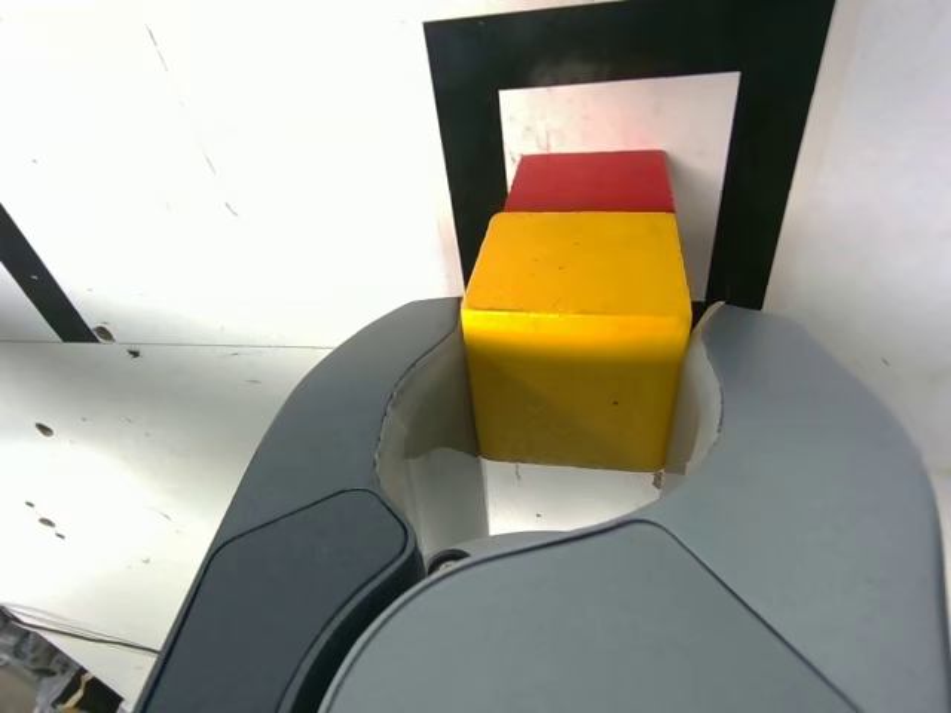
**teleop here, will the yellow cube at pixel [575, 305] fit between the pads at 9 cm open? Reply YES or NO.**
YES

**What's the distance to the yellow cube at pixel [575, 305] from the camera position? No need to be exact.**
approximately 0.10 m

